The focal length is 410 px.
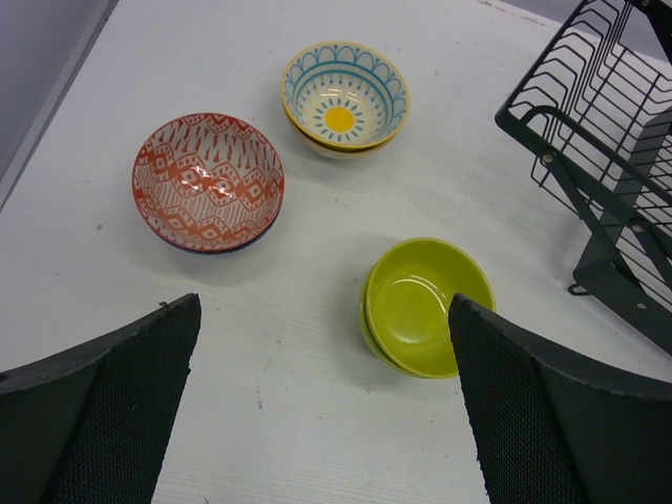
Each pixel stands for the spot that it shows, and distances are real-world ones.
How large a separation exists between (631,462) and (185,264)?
371 mm

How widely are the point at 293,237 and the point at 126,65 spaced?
0.848 feet

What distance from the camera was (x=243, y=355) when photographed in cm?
36.4

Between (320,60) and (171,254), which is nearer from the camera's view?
(171,254)

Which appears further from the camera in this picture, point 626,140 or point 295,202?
point 626,140

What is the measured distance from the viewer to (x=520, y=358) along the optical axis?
94 millimetres

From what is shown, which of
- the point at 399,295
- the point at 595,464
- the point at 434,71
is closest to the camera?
the point at 595,464

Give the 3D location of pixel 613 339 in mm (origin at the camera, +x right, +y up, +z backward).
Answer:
(300, -93, -448)

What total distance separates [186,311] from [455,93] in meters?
0.472

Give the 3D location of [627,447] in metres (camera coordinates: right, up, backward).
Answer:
(0.044, -0.029, -0.062)

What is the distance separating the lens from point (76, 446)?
3.08 inches

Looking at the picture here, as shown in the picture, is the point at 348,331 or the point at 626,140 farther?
the point at 626,140

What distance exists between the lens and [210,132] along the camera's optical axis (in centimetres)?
35.6

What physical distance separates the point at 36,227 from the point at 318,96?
0.969 ft

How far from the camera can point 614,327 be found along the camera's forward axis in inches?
17.82

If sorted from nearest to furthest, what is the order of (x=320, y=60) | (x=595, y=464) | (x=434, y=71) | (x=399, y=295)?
1. (x=595, y=464)
2. (x=399, y=295)
3. (x=320, y=60)
4. (x=434, y=71)

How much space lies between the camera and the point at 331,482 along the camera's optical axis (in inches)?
13.66

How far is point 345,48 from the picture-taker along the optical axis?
0.412 meters

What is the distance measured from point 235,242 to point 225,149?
9.6 cm

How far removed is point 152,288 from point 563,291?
1.394 ft

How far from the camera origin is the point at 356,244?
0.419 metres

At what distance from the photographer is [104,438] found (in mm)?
87

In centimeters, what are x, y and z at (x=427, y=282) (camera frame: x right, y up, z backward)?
(7.9, -2.6, -38.3)
